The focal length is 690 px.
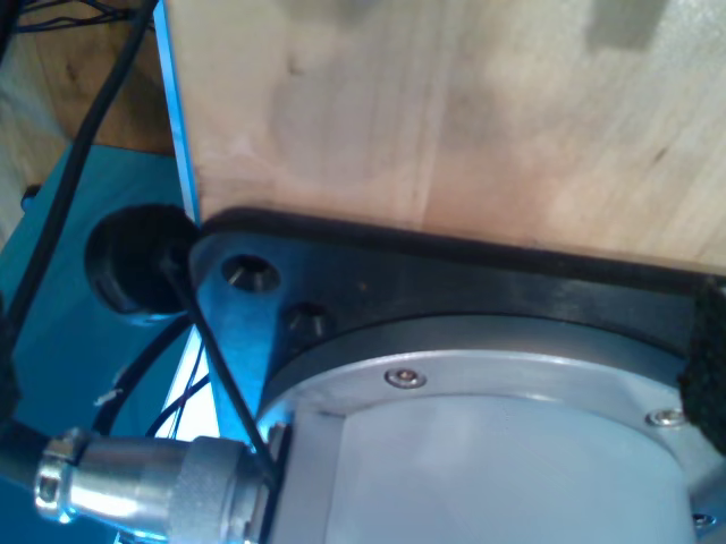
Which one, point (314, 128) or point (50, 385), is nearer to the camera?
point (314, 128)

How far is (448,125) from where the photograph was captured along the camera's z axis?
10.8 centimetres

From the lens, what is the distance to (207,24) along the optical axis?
10.1 centimetres

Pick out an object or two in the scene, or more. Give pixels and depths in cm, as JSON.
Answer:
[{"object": "wood board", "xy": [454, 102], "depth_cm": 10.5}, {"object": "black base plate", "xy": [454, 283], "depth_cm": 12.8}]

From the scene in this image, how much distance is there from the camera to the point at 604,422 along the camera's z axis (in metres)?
0.14

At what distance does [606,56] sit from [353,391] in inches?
3.28

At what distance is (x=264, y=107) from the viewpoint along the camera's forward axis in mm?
110

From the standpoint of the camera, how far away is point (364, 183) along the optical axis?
11.9 cm

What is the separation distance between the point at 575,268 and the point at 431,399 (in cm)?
3.9

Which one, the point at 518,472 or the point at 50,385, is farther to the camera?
the point at 50,385

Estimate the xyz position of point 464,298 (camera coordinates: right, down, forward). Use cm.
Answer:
(2.0, 0.4, 13.1)

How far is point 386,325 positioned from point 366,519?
37 mm

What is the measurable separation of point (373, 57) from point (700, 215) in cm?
6.0

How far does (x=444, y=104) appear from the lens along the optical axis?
10.5 cm

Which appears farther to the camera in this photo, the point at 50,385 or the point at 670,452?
the point at 50,385

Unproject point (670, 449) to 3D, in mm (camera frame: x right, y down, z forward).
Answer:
(67, 37, 150)

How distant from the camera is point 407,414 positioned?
0.460 feet

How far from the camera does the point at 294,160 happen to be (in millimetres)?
117
